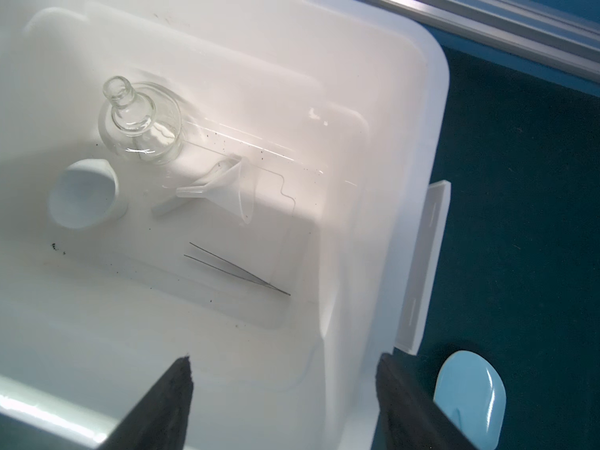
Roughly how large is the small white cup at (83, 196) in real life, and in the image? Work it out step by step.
Physical size ≈ 6.0 cm
Opposite edges: (71, 164), (94, 225)
Apparent size = √((94 − 71)² + (225 − 164)²) = 65 px
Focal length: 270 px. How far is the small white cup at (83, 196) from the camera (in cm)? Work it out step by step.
Distance from the camera = focal length × physical size / apparent size = 270 × 6.0 / 65 = 24.9 cm
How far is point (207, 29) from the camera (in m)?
0.191
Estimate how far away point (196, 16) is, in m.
0.184
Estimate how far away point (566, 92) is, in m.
0.346
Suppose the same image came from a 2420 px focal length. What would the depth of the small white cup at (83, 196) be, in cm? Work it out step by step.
Distance from the camera = focal length × physical size / apparent size = 2420 × 6.0 / 65 = 223.4 cm
